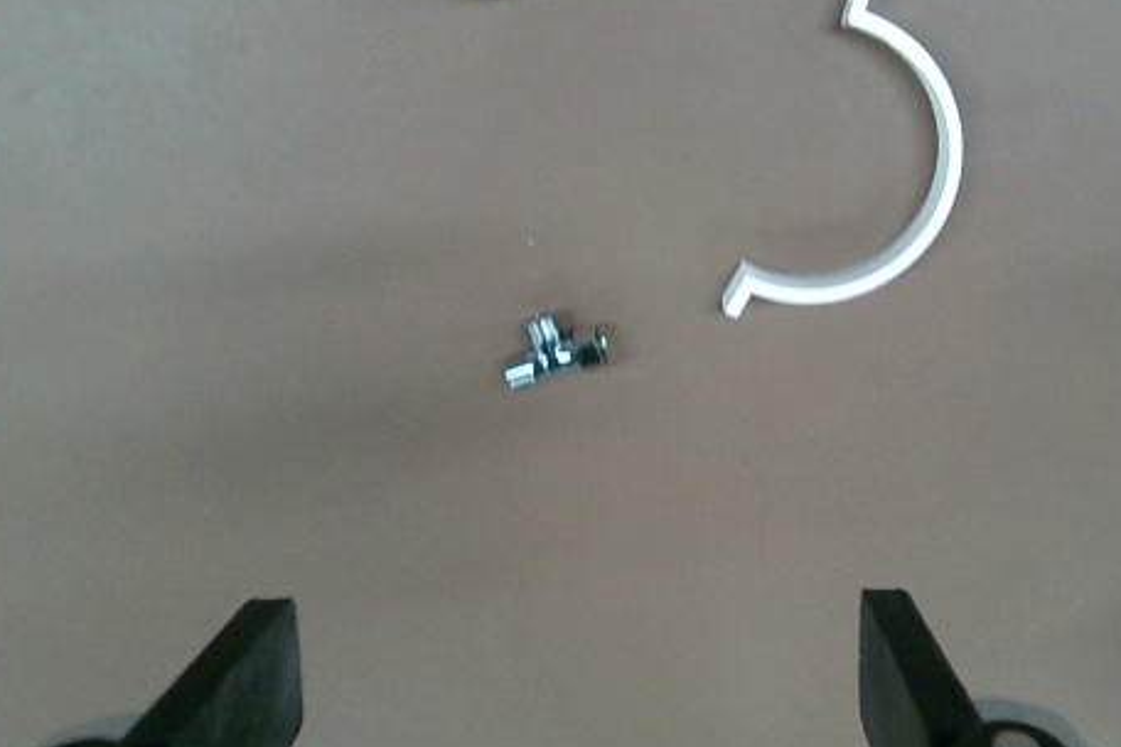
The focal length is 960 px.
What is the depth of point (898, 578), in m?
0.578
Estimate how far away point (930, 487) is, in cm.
56.5
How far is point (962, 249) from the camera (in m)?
0.534
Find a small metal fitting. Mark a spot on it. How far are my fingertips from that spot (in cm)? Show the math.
Where the fingertips would meet: at (584, 616), depth ≈ 16.4 cm
Small metal fitting: at (556, 355), depth ≈ 53.8 cm
Forward = object depth − fingertip depth = 53.8 − 16.4 = 37.4 cm
Right of the fingertips ≈ -3.9 cm
Down from the fingertips ≈ -0.7 cm
Straight-line distance = √(forward² + right² + down²) = √(37.4² + (-3.9)² + (-0.7)²) = 37.6 cm
